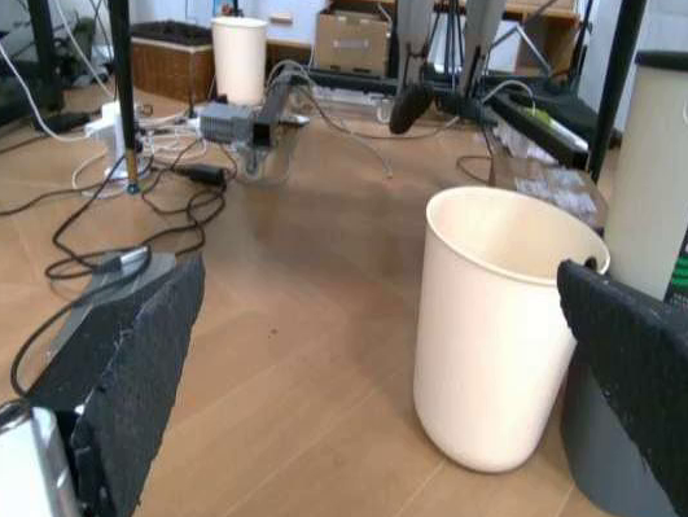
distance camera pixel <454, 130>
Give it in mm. 1965 mm
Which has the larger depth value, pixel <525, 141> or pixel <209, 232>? pixel <525, 141>
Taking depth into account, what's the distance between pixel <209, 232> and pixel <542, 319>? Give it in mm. 799 mm
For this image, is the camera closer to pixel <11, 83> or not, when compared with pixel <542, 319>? no
